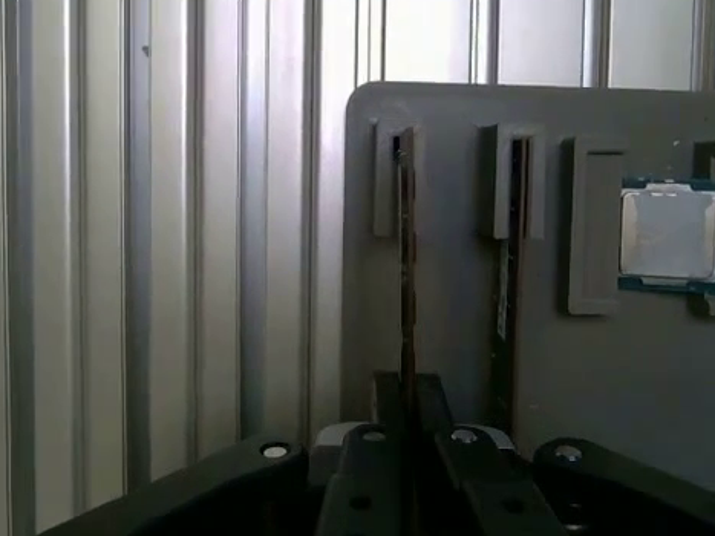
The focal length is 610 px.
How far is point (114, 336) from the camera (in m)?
0.20
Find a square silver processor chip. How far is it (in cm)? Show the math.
Position in the image: (672, 239)
Endpoints: (672, 286), (675, 182)
Size in pixels = sqrt((675 - 672)**2 + (286 - 182)**2) = 104 px
Actual size ~ 3.4 cm
Distance from the camera = focal length * actual size / size in pixels = 610 * 3.4 / 104 = 19.9 cm
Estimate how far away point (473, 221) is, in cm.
20.0
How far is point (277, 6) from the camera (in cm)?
20.3
